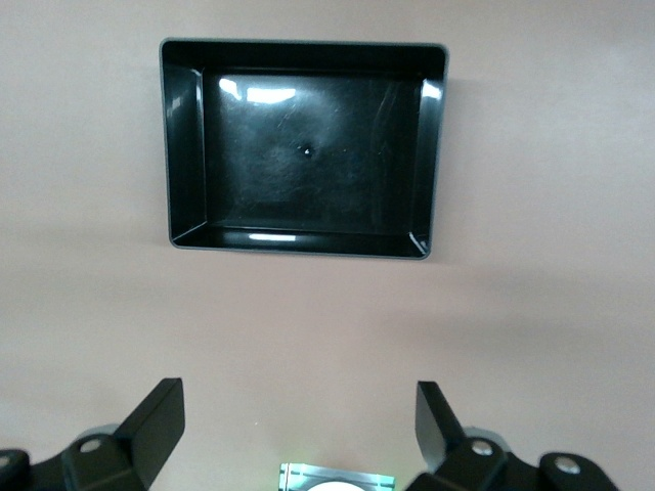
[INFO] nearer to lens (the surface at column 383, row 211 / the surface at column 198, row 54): the surface at column 198, row 54
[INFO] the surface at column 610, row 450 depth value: 62.4 centimetres
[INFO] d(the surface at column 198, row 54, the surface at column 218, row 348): 42.1 centimetres
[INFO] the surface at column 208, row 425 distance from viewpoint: 65.4 centimetres
